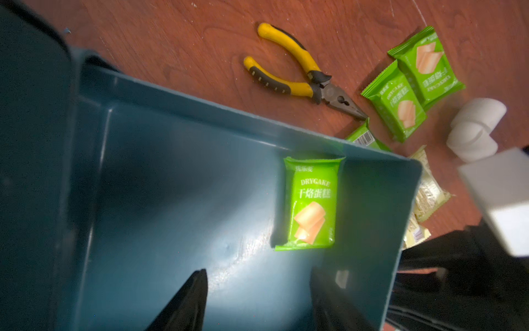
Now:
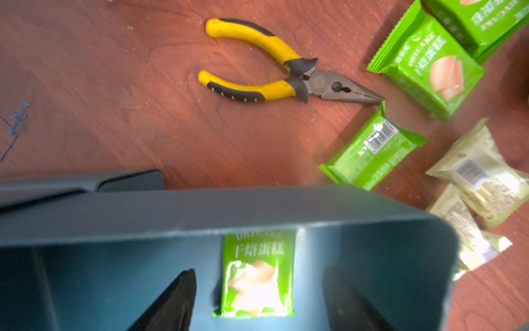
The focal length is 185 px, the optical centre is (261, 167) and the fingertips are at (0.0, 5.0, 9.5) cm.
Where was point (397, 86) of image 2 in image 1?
[376, 112]
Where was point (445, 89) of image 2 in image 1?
[405, 120]
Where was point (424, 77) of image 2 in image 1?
[394, 108]
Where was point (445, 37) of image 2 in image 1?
[408, 88]
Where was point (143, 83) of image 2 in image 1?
[192, 51]
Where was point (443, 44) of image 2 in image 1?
[407, 92]
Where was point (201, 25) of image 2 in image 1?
[252, 24]
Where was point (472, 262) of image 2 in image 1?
[408, 242]
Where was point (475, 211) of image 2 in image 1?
[413, 208]
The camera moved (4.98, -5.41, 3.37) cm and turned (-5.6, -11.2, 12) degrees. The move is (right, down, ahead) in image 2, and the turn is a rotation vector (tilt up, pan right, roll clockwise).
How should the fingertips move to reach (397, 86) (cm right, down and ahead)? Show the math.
In image 1: (376, 112)
Lens distortion: small
Corrected for the turn = (376, 112) rotated by (5.6, 11.2, -12) degrees = (421, 49)
Shift in y = 49 − 86 = -37 px
Pixels from centre = 49 − 167 = -118 px
Depth = (focal length × move down − pixels from centre × move ahead) ÷ shift = (185 × (-5.41) − (-118) × 3.37) ÷ (-37) = (-1000.85 − (-397.66)) ÷ (-37) = -603.19 ÷ (-37) = 16.3 cm
Right of the camera ≈ 12.0 cm
Down from the camera ≈ -6.7 cm
From the fingertips = (right, down, depth) − fingertips = (12.0, -6.7, 16.3) − (0.0, 5.0, 9.5) = (12.0, -11.7, 6.8) cm
Between the fingers? no
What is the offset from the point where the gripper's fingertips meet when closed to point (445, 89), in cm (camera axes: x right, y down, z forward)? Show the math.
In image 1: (405, 120)
Lens distortion: small
Corrected for the turn = (405, 120) rotated by (5.6, 11.2, -12) degrees = (463, 47)
Shift in y = 47 − 89 = -42 px
Pixels from centre = 47 − 167 = -120 px
Depth = (focal length × move down − pixels from centre × move ahead) ÷ shift = (185 × (-5.41) − (-120) × 3.37) ÷ (-42) = (-1000.85 − (-404.4)) ÷ (-42) = -596.45 ÷ (-42) = 14.2 cm
Right of the camera ≈ 14.2 cm
Down from the camera ≈ -5.7 cm
From the fingertips = (right, down, depth) − fingertips = (14.2, -5.7, 14.2) − (0.0, 5.0, 9.5) = (14.2, -10.7, 4.7) cm
Between the fingers? no
